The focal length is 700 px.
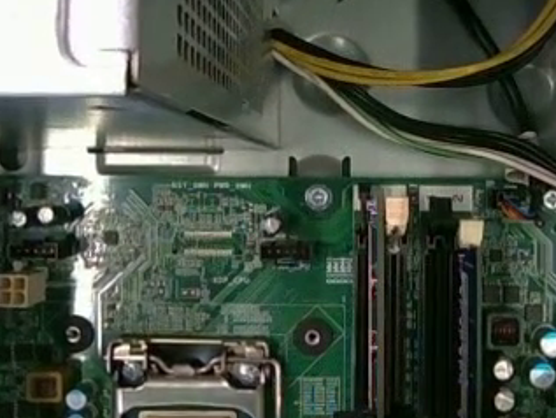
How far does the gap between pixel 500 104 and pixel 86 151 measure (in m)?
0.133

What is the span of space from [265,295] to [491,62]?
9.7 centimetres

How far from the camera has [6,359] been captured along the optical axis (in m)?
0.228

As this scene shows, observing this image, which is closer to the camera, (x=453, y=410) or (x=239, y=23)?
(x=239, y=23)

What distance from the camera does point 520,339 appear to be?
0.669 feet

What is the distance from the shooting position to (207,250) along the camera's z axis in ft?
0.724

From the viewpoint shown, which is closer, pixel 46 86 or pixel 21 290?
pixel 46 86

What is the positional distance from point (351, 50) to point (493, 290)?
88 mm

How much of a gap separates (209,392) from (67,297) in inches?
2.11

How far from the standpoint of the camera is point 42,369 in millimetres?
224

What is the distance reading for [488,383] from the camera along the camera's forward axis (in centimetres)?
20.5

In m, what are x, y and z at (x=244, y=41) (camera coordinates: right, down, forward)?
(-0.007, -0.038, 0.155)

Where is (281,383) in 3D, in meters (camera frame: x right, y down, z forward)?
(0.001, 0.053, 0.216)

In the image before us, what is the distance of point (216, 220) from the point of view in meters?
0.220

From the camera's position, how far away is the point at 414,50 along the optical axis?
8.65 inches

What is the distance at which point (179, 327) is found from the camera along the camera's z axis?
0.222 meters

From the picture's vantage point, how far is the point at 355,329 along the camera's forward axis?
0.212m

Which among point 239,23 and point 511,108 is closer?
point 239,23

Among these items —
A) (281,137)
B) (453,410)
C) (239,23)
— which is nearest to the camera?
(239,23)

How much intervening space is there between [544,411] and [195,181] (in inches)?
5.02

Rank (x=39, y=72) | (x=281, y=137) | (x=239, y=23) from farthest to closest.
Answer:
(x=281, y=137) → (x=239, y=23) → (x=39, y=72)

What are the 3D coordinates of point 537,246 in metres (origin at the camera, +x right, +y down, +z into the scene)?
(0.080, 0.012, 0.209)

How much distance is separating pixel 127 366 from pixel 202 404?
0.026 m
